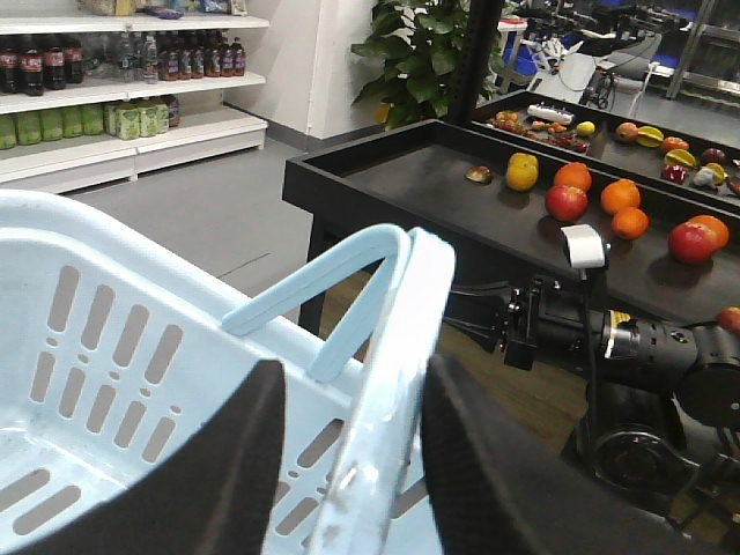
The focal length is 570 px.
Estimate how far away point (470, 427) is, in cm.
8.7
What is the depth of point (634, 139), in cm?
212.5
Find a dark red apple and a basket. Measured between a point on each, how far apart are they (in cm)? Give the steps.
Dark red apple: pixel (567, 202), depth: about 136.0 cm
Basket: pixel (127, 343), depth: about 27.3 cm
Gap in the image plane: about 62.8 cm
Depth gap = 136.0 - 27.3 = 108.7 cm
Straight-line distance = sqrt(gap in the image plane^2 + depth gap^2) = sqrt(62.8^2 + 108.7^2) = 125.5 cm
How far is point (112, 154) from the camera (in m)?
2.625
